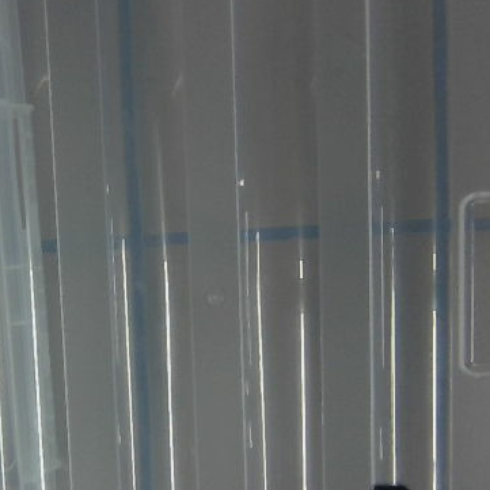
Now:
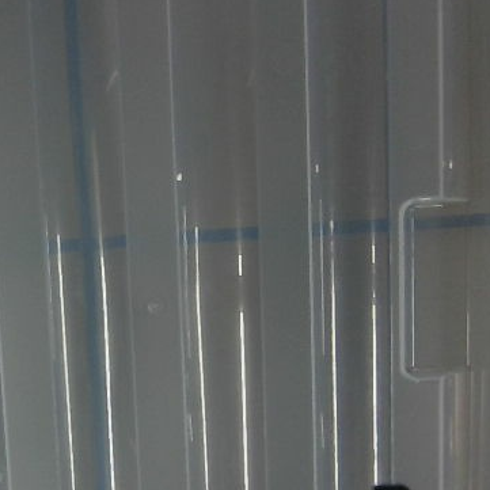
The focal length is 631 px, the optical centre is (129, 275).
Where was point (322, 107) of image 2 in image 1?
[383, 105]
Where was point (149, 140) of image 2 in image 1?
[212, 137]
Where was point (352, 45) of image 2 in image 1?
[413, 44]
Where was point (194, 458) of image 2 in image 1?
[252, 452]
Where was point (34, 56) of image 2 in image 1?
[101, 56]
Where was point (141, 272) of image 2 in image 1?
[202, 267]
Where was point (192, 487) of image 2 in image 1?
[249, 481]
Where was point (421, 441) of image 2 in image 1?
[480, 440]
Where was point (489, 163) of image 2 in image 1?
out of view
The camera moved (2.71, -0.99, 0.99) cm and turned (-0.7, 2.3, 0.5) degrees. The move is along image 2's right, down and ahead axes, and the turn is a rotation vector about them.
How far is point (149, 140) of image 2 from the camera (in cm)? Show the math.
Same point in image 1: (212, 137)
Lens distortion: small
Without the rotation = (212, 137) rotated by (0.7, -2.3, -0.5) degrees = (185, 129)
Parallax in x = 185 − 149 = 36 px
Pixels from centre = 185 − 129 = 56 px
Depth = (focal length × move right − pixels from centre × move ahead) ÷ parallax = (631 × 2.71 − 56 × 0.99) ÷ 36 = (1710.01 − 55.44) ÷ 36 = 1654.57 ÷ 36 = 46.0 cm
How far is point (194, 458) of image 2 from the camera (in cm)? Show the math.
Same point in image 1: (252, 452)
Lens distortion: small
Without the rotation = (252, 452) rotated by (0.7, -2.3, -0.5) degrees = (227, 442)
Parallax in x = 227 − 194 = 33 px
Pixels from centre = 227 − 129 = 98 px
Depth = (focal length × move right − pixels from centre × move ahead) ÷ parallax = (631 × 2.71 − 98 × 0.99) ÷ 33 = (1710.01 − 97.02) ÷ 33 = 1612.99 ÷ 33 = 48.9 cm
